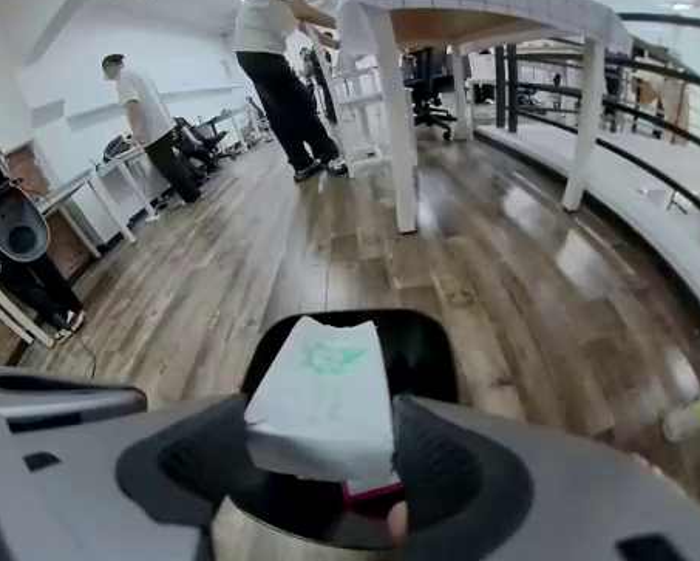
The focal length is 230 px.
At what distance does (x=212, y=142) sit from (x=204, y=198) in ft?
5.820

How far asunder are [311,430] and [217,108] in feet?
19.271

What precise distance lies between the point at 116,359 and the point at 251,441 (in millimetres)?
1047

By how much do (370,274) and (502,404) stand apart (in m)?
0.474

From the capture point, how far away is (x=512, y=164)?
3.758ft

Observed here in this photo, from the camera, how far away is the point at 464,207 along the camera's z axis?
2.913ft

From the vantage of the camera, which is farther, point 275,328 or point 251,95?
point 251,95

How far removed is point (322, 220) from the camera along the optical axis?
102.5 centimetres

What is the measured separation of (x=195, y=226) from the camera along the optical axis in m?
1.386

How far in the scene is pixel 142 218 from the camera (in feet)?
6.937

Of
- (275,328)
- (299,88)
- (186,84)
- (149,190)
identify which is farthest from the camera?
(186,84)

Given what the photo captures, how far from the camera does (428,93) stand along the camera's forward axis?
1544mm

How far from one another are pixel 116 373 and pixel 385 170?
5.379 ft

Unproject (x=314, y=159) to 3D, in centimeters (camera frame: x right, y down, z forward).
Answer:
(-23.6, -85.5, 153.5)

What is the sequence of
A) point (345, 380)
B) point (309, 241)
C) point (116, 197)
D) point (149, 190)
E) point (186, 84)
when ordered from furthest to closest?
1. point (186, 84)
2. point (149, 190)
3. point (116, 197)
4. point (309, 241)
5. point (345, 380)

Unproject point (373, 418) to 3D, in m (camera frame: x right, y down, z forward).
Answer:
(0.011, 0.059, 0.092)

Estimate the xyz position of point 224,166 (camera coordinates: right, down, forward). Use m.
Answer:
(-1.823, -1.727, 2.978)

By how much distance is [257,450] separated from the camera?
84 millimetres

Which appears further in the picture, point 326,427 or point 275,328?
point 275,328

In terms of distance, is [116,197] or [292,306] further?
[116,197]

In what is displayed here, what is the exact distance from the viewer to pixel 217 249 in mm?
1054

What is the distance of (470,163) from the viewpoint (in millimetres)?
1228

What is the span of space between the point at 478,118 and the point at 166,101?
430.0 cm
